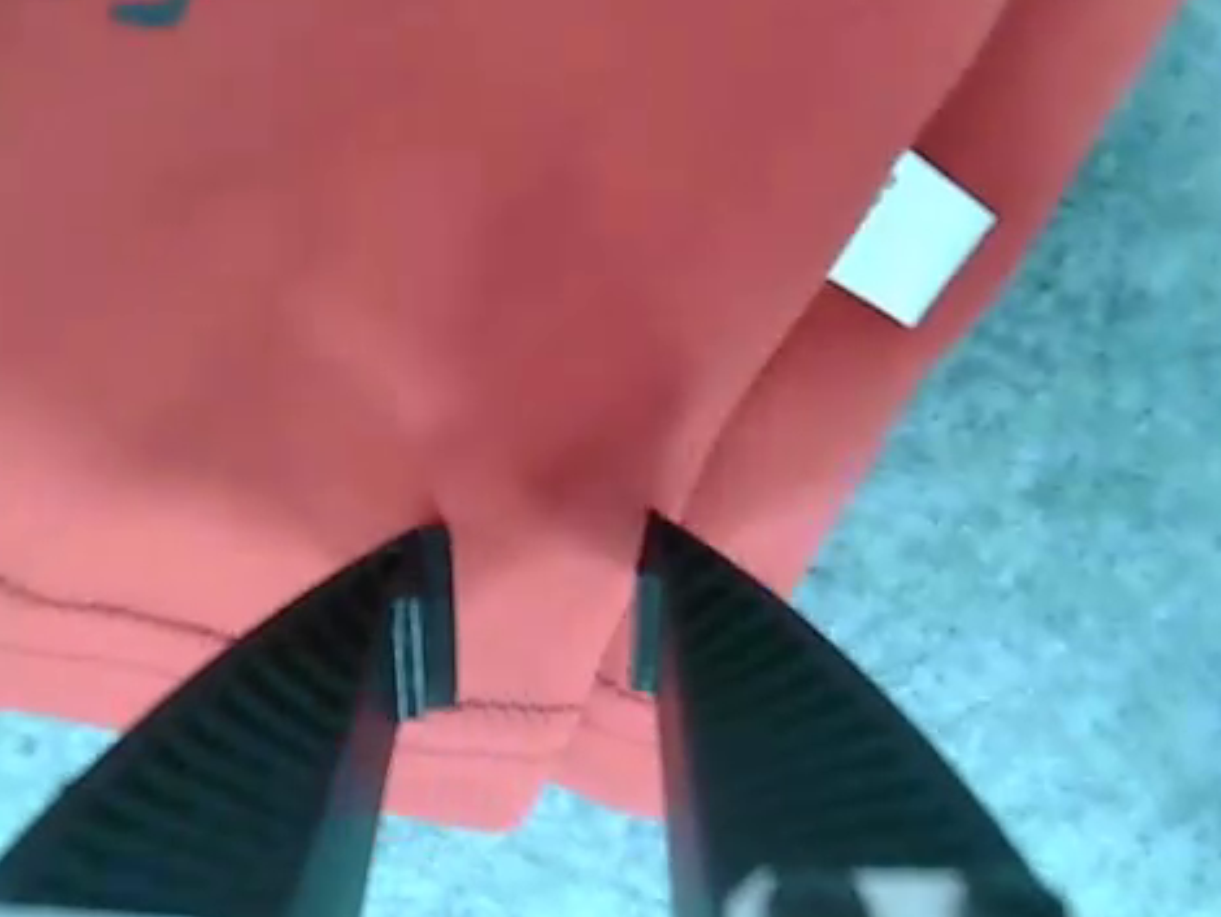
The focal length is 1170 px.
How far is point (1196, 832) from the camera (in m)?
0.181
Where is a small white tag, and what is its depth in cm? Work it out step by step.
Location: (923, 227)
Opposite edges: (867, 300), (952, 182)
Size in pixels = √((952 − 867)² + (300 − 182)²) = 145 px
Real size ≈ 1.5 cm
Depth = focal length × real size ÷ size in pixels = 1170 × 1.5 ÷ 145 = 12.1 cm
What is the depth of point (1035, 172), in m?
0.126
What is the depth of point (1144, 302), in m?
0.137
